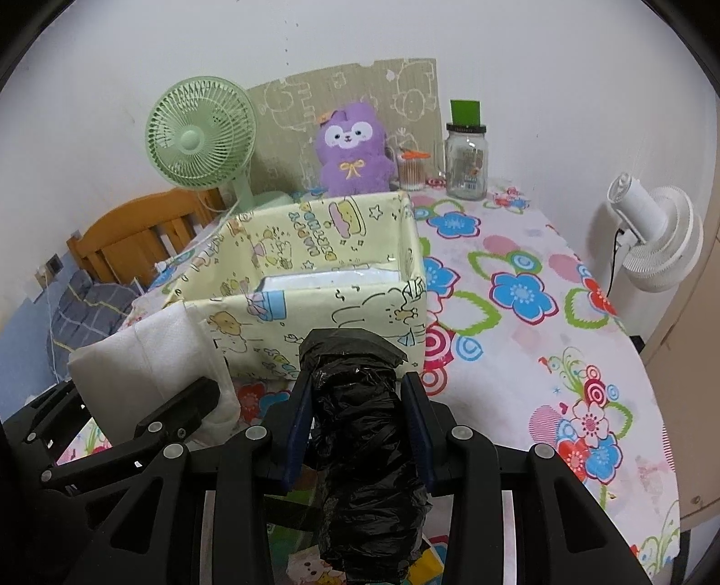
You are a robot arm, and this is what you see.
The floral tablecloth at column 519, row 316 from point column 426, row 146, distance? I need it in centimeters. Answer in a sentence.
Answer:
In the real scene, the floral tablecloth at column 519, row 316 and point column 426, row 146 are separated by 44.5 centimetres, point to point.
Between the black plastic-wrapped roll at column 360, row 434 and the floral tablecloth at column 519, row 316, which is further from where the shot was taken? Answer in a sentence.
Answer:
Ranking the floral tablecloth at column 519, row 316 and the black plastic-wrapped roll at column 360, row 434 by depth, the farther comes out as the floral tablecloth.
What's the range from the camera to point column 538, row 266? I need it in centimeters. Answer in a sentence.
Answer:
The distance from the camera to point column 538, row 266 is 30.0 centimetres.
